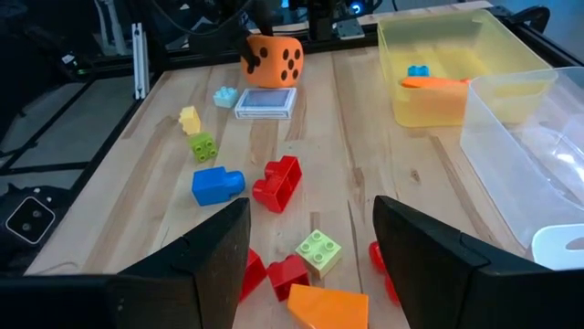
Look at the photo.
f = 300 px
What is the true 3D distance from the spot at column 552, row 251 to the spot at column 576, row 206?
40 mm
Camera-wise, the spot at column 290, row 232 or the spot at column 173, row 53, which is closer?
The spot at column 290, row 232
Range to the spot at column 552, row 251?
205 mm
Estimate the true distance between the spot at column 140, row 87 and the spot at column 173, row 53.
133 mm
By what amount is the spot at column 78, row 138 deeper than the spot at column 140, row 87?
1766 mm
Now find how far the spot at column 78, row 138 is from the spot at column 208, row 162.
2512 mm
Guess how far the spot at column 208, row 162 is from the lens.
423 mm
